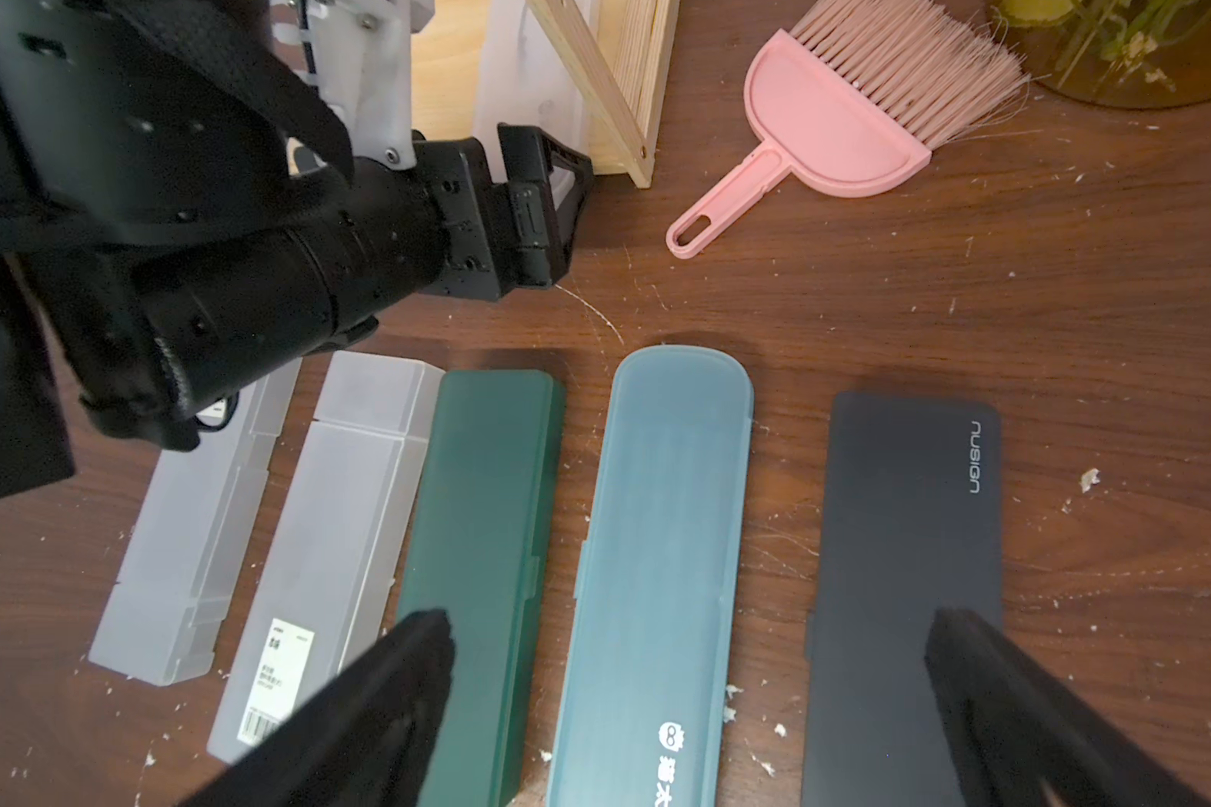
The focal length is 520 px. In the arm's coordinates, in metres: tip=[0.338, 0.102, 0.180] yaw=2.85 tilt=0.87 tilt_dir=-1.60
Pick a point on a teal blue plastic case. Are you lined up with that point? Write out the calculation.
Teal blue plastic case: at (638, 741)
Where the gripper would land if it went straight down: (768, 593)
Gap right in the image ≈ -0.058 m
Gap up in the image ≈ -0.056 m
Image right, in the arm's axes = (cos(yaw), sin(yaw)) = (cos(2.85), sin(2.85)) = (-0.958, 0.287)
Image up, in the arm's axes = (-sin(yaw), cos(yaw)) = (-0.287, -0.958)
Move = gap right · image right + gap up · image up = -0.058 · (-0.958, 0.287) + (-0.056) · (-0.287, -0.958) = (0.072, 0.037) m
New position = tip + move = (0.338, 0.102) + (0.072, 0.037) = (0.410, 0.139) m
Distance to move = √(0.072² + 0.037²) = 0.081 m
Lined up (within 0.02 m)? 0.081 ≥ 0.02, so no
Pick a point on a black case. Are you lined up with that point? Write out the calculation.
Black case: at (909, 532)
Where the gripper would land if it went straight down: (768, 593)
Gap right in the image ≈ 0.062 m
Gap up in the image ≈ 0.024 m
Image right, in the arm's axes = (cos(yaw), sin(yaw)) = (cos(2.85), sin(2.85)) = (-0.958, 0.287)
Image up, in the arm's axes = (-sin(yaw), cos(yaw)) = (-0.287, -0.958)
Move = gap right · image right + gap up · image up = 0.062 · (-0.958, 0.287) + 0.024 · (-0.287, -0.958) = (-0.066, -0.005) m
New position = tip + move = (0.338, 0.102) + (-0.066, -0.005) = (0.272, 0.097) m
Distance to move = √((-0.066)² + (-0.005)²) = 0.066 m
Lined up (within 0.02 m)? 0.066 ≥ 0.02, so no
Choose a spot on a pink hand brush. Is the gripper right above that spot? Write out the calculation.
Pink hand brush: at (863, 90)
Where the gripper would land if it went straight down: (768, 593)
Gap right in the image ≈ 0.071 m
Gap up in the image ≈ 0.250 m
Image right, in the arm's axes = (cos(yaw), sin(yaw)) = (cos(2.85), sin(2.85)) = (-0.958, 0.287)
Image up, in the arm's axes = (-sin(yaw), cos(yaw)) = (-0.287, -0.958)
Move = gap right · image right + gap up · image up = 0.071 · (-0.958, 0.287) + 0.250 · (-0.287, -0.958) = (-0.140, -0.219) m
New position = tip + move = (0.338, 0.102) + (-0.140, -0.219) = (0.198, -0.117) m
Distance to move = √((-0.140)² + (-0.219)²) = 0.260 m
Lined up (within 0.02 m)? 0.260 ≥ 0.02, so no
